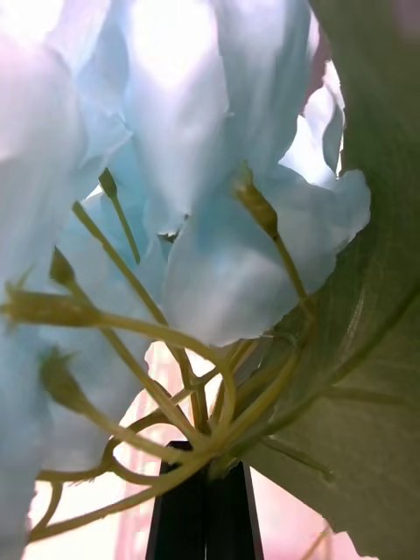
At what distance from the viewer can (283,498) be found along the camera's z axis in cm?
31.7

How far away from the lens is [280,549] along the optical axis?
0.994ft

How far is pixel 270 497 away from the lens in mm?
319

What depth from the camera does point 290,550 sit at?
0.988 ft

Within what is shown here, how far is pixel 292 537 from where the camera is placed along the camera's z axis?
30.4 centimetres

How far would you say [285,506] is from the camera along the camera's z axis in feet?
1.030

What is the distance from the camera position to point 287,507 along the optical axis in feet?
1.028

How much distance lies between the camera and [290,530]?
12.06 inches
